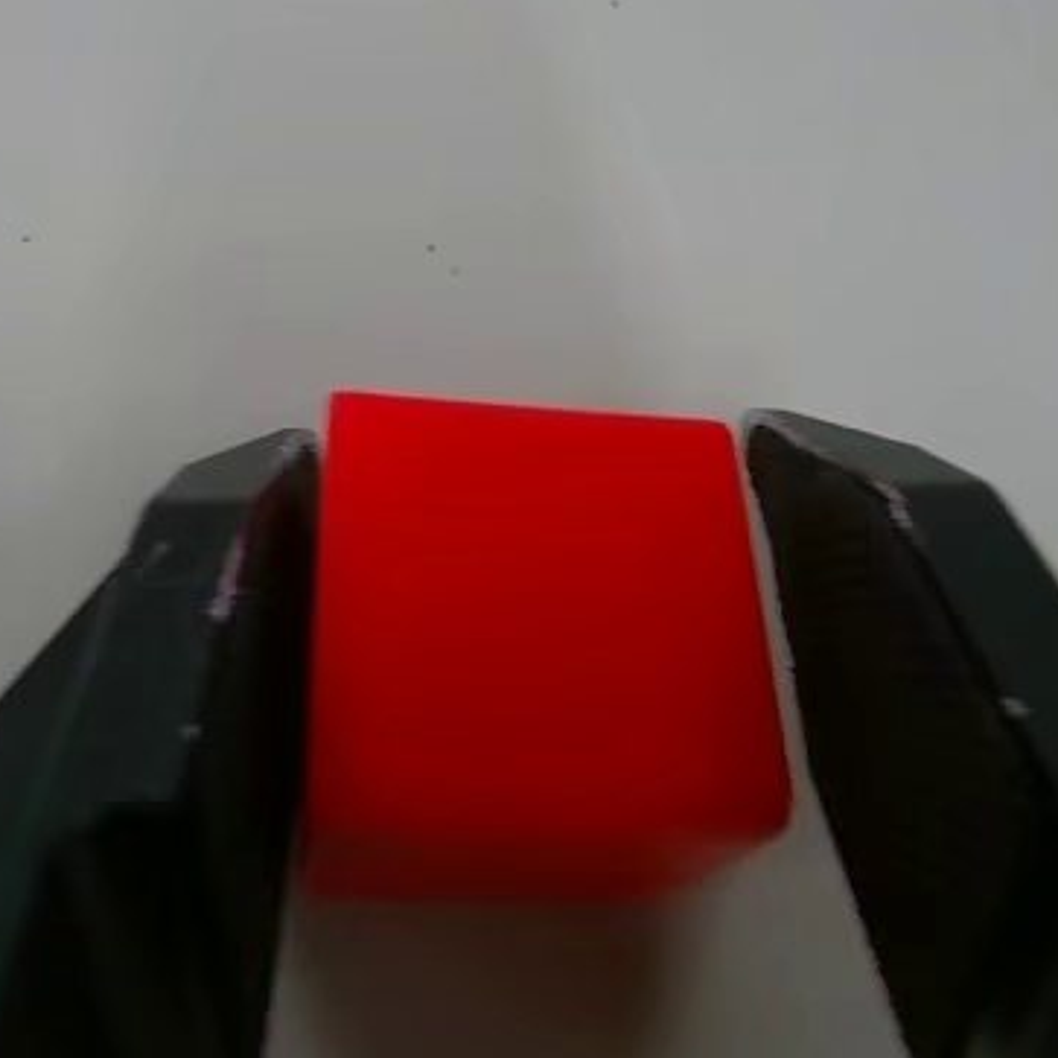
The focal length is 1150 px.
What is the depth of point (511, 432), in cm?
9.0
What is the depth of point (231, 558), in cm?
7.1
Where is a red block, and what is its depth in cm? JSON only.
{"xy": [543, 645], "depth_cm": 8.1}
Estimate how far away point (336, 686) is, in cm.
7.8
